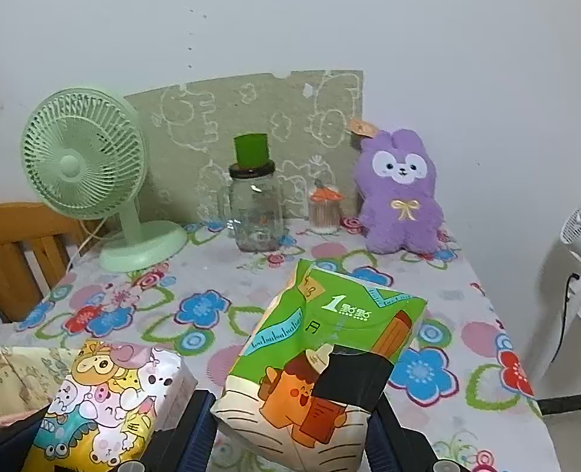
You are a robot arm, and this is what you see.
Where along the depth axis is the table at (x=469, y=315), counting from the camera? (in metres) 0.421
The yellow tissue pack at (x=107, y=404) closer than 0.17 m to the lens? Yep.
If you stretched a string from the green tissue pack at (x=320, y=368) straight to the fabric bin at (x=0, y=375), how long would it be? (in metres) 0.347
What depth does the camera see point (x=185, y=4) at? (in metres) 0.557
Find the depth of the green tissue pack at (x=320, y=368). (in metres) 0.105
